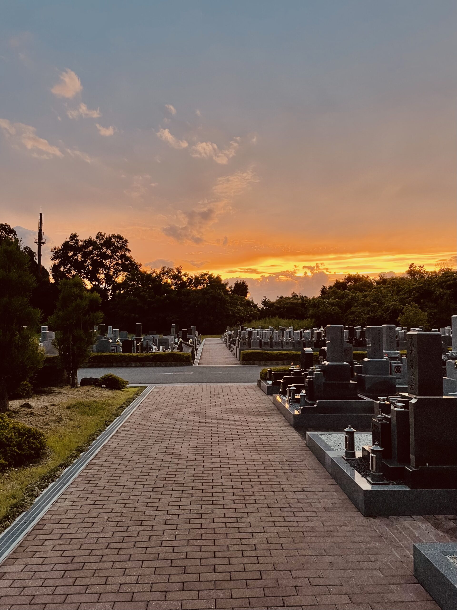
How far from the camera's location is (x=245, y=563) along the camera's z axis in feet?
12.8

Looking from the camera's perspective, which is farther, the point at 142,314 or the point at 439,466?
the point at 142,314

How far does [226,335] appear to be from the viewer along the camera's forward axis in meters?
41.2

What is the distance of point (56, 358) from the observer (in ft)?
48.8

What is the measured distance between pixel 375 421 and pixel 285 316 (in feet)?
187

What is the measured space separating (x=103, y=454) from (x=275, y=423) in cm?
396

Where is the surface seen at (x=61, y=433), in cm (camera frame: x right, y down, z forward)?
(-341, 262, 834)

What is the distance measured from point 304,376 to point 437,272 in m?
44.0

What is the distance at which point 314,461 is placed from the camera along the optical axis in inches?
269

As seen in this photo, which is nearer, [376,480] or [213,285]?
[376,480]

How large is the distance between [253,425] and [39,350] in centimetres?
557

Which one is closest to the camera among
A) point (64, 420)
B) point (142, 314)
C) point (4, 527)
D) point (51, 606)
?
point (51, 606)

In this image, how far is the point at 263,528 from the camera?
4.59 m

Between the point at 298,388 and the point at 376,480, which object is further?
the point at 298,388

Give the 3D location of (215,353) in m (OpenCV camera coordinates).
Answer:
(-0.96, 3.61, 30.28)

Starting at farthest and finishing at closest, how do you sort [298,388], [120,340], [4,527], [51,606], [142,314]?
[142,314]
[120,340]
[298,388]
[4,527]
[51,606]

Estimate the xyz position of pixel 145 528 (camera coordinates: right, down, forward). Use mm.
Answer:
(-937, 2518, 4617)

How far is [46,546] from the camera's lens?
427 cm

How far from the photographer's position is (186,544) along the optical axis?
425 cm

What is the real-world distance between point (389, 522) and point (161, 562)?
8.75 feet

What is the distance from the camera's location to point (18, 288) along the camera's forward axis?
985 cm

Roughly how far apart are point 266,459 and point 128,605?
3894mm

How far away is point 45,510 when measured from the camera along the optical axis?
16.7 feet
